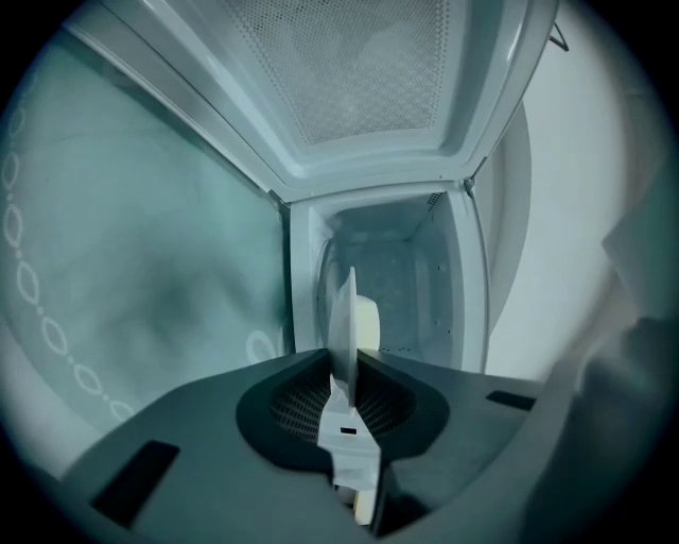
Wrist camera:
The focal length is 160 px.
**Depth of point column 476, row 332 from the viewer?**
Approximately 0.148 m.

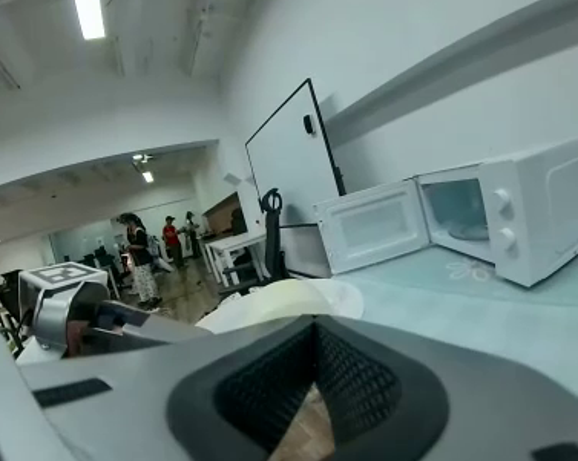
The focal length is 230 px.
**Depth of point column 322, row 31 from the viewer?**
Approximately 1.149 m.

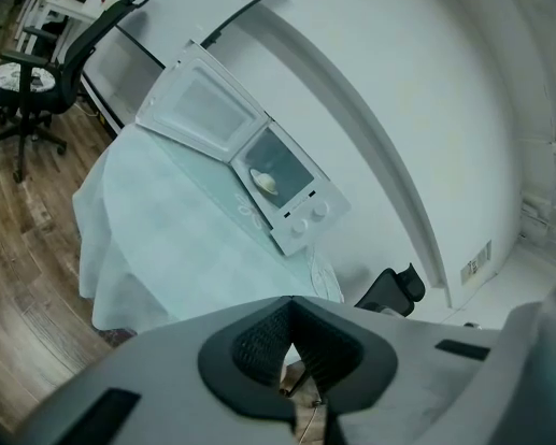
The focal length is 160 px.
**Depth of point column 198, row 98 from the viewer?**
Approximately 0.358 m.

